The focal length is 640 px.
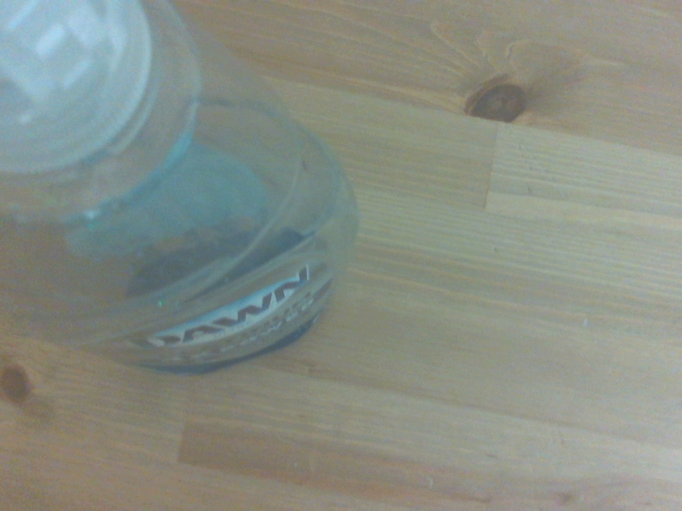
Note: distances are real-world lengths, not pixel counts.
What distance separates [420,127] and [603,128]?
92mm

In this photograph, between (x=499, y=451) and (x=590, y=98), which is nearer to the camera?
(x=499, y=451)

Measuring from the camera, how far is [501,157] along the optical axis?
32.2 cm

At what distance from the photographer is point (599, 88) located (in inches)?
12.99

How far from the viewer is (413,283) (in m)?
0.308

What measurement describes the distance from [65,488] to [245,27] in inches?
9.25

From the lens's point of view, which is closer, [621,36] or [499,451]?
[499,451]

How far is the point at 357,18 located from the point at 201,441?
22.2 cm

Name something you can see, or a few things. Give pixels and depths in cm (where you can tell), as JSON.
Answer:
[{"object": "table", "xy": [512, 267], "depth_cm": 31.1}, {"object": "dish soap", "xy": [161, 203]}]

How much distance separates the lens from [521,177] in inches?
12.60

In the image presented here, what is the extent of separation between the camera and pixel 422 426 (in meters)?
0.296

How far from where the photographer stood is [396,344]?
0.993 feet

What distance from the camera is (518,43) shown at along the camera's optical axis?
333 mm

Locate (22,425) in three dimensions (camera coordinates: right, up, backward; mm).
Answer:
(-141, -73, -291)

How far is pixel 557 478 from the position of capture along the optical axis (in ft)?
0.965

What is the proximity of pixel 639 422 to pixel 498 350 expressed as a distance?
72mm

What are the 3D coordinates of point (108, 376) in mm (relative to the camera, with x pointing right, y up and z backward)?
(-105, -52, -296)
